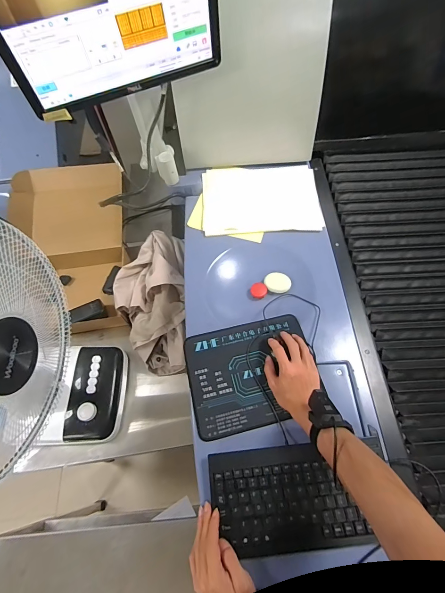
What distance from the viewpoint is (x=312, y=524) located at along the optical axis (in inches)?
18.48

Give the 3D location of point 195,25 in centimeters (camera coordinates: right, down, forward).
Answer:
(-4.8, -49.3, 53.9)

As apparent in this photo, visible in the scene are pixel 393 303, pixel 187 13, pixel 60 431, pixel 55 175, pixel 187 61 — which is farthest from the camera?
pixel 55 175

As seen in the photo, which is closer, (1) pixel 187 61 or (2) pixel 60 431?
(1) pixel 187 61

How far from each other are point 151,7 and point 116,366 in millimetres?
795

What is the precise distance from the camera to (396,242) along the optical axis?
0.757 m

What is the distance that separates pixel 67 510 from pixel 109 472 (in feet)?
0.632

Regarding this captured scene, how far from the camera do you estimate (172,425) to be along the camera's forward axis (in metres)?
0.891

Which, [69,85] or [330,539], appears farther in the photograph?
[69,85]

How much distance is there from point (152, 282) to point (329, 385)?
0.527 m

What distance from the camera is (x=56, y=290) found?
707 millimetres

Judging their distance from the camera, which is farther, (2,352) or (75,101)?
(75,101)

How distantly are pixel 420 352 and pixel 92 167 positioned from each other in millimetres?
1120

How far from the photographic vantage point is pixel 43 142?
108.6 centimetres

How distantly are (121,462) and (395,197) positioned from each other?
1.481 meters

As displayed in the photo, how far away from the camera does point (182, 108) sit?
0.753 meters

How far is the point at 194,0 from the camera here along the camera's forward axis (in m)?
0.511

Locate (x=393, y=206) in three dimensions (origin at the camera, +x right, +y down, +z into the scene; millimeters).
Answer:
(464, -244, 803)

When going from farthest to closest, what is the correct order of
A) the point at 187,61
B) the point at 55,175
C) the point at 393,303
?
the point at 55,175
the point at 393,303
the point at 187,61

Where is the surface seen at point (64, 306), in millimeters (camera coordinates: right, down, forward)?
(-384, 24, 723)

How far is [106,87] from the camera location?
558 mm

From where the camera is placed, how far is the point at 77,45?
1.625ft

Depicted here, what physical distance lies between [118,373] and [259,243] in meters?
0.539
